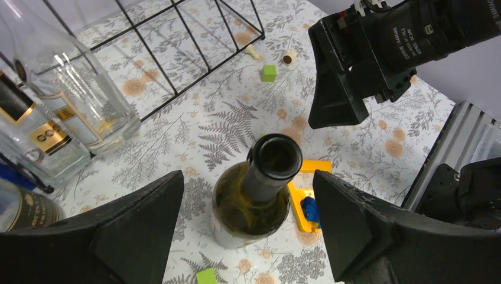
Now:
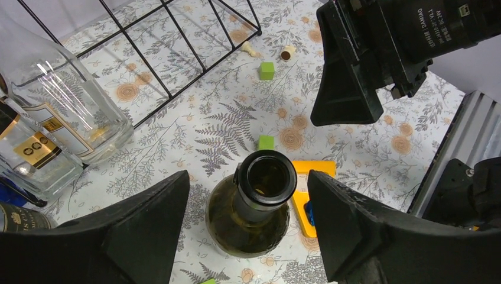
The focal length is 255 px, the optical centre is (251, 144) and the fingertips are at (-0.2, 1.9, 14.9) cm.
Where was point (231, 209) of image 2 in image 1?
[238, 192]
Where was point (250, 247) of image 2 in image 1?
[253, 230]
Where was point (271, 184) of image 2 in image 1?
[279, 165]
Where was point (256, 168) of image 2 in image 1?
[267, 150]
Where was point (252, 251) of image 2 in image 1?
[255, 233]
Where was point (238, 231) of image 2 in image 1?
[243, 213]
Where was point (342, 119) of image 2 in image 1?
[335, 122]
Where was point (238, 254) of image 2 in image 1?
[242, 235]
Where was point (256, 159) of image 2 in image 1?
[269, 140]
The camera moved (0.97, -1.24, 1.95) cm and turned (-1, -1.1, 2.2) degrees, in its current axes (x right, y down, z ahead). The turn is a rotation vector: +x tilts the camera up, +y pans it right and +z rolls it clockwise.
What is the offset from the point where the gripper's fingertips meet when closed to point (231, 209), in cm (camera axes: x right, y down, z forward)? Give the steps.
Same point in image 1: (238, 192)
Lens distortion: small
With the camera's turn undone = (238, 192) rotated by (1, 1.1, -2.2) degrees = (245, 188)
Parallax in y = 188 - 209 = -21 px
Pixels from centre = 188 - 144 = 44 px
Depth = (focal length * move down - pixels from centre * move ahead) / parallax = (255 * (-1.24) - 44 * 1.95) / (-21) = (-316.2 - 85.8) / (-21) = -402 / (-21) = 19.1 cm
Right of the camera = (x - centre x) * depth / focal length = (231 - 251) * 19.1 / 255 = -1.5 cm
Down from the camera = (y - centre y) * depth / focal length = (209 - 144) * 19.1 / 255 = 4.9 cm
Offset = (right, down, depth) - fingertips = (-1.5, 4.9, 19.1) - (-0.2, 1.9, 14.9) = (-1.3, 3.0, 4.2) cm
If I closed now, would that point be between the fingertips? no
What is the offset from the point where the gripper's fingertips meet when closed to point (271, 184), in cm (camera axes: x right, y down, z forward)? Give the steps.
Same point in image 1: (279, 165)
Lens distortion: small
With the camera's turn undone = (279, 165) rotated by (1, 1.1, -2.2) degrees = (285, 159)
Parallax in y = 159 - 184 = -25 px
Pixels from centre = 159 - 144 = 15 px
Depth = (focal length * move down - pixels from centre * move ahead) / parallax = (255 * (-1.24) - 15 * 1.95) / (-25) = (-316.2 - 29.25) / (-25) = -345.45 / (-25) = 13.8 cm
Right of the camera = (x - centre x) * depth / focal length = (271 - 251) * 13.8 / 255 = 1.1 cm
Down from the camera = (y - centre y) * depth / focal length = (184 - 144) * 13.8 / 255 = 2.2 cm
Offset = (right, down, depth) - fingertips = (1.1, 2.2, 13.8) - (-0.2, 1.9, 14.9) = (1.3, 0.3, -1.1) cm
If I closed now, would that point be between the fingertips? yes
